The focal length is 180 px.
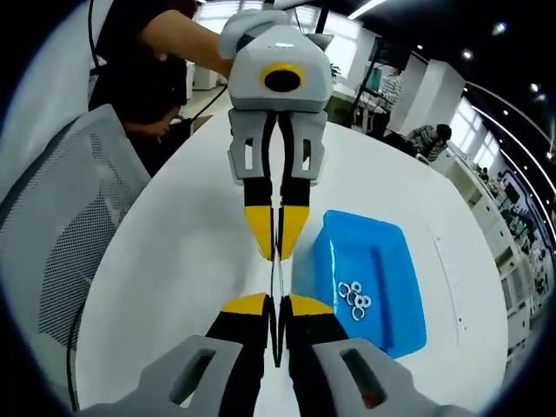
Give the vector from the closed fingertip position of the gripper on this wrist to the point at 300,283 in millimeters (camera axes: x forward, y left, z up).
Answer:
(67, -19, -18)

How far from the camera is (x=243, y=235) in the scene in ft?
0.718

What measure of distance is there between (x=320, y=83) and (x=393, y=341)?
265 millimetres

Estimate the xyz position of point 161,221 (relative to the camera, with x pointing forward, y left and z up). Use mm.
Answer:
(204, 153, -12)

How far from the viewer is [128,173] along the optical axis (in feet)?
0.688

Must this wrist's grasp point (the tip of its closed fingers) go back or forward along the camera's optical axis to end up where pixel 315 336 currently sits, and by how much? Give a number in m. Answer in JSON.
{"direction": "back", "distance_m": 0.063}

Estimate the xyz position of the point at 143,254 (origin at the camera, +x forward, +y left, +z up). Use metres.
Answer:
(0.168, 0.158, -0.050)

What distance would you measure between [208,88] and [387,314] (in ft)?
14.285

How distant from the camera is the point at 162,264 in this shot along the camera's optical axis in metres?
0.168

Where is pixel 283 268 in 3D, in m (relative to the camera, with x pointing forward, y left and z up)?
(0.201, -0.005, -0.063)

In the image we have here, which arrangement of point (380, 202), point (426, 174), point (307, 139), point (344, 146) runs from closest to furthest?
1. point (307, 139)
2. point (380, 202)
3. point (344, 146)
4. point (426, 174)

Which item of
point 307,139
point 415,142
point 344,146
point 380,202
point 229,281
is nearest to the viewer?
point 307,139

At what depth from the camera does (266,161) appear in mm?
142

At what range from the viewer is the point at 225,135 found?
381 mm

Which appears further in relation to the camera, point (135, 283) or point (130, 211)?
point (130, 211)

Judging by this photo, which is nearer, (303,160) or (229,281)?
(303,160)

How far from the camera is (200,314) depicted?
146mm

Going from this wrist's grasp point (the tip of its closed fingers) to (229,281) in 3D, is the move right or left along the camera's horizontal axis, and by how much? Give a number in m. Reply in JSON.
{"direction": "left", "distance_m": 0.055}

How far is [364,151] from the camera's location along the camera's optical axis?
496mm

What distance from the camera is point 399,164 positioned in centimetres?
51.7

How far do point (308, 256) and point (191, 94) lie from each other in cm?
403.2

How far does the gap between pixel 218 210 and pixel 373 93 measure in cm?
178.7

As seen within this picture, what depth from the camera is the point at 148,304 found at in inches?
5.28

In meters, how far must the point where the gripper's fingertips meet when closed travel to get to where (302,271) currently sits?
0.081

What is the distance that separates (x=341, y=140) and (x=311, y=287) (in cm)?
46.4

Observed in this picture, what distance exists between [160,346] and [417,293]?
274 millimetres

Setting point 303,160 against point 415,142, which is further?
point 415,142
